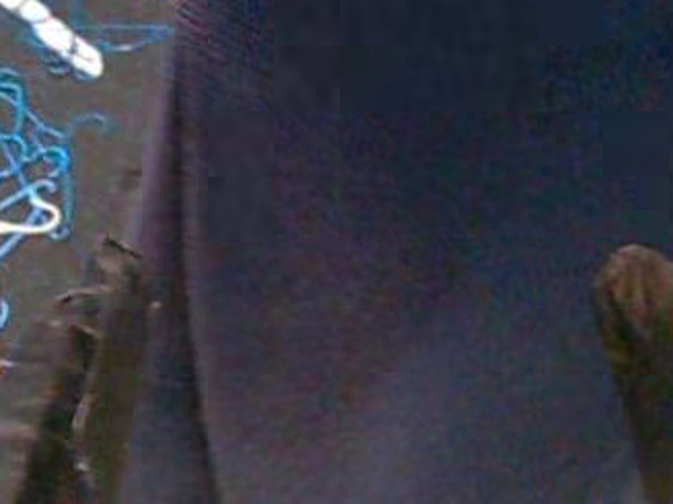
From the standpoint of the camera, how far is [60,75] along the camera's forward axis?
1169 millimetres

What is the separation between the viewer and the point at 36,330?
3.38 inches

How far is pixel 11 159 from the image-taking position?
42.23 inches

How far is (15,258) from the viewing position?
987 millimetres

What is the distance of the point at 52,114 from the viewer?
3.681 feet

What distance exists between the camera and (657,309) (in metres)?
0.096

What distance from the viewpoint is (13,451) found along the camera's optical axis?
7.1 cm

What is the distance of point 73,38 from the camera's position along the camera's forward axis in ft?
3.986

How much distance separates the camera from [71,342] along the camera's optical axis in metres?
0.083

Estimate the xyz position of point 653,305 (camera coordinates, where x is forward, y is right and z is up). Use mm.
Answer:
(96, 35, -6)
